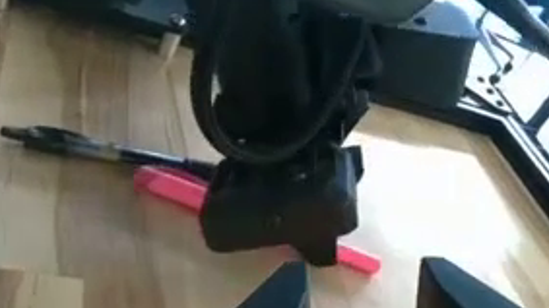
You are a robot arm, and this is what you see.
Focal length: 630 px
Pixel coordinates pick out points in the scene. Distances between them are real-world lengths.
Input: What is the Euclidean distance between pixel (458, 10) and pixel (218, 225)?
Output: Approximately 14.6 cm
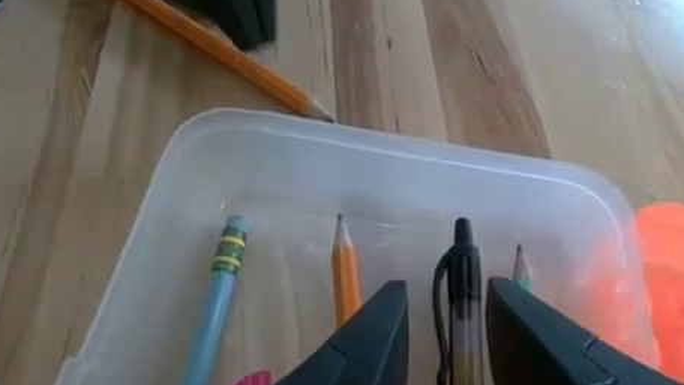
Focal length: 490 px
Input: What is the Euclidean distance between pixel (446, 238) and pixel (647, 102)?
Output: Approximately 13.0 cm
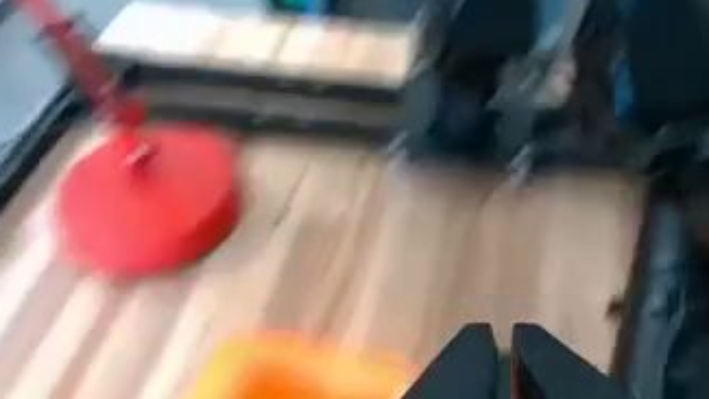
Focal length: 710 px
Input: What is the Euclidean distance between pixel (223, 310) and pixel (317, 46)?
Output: Approximately 33.4 cm
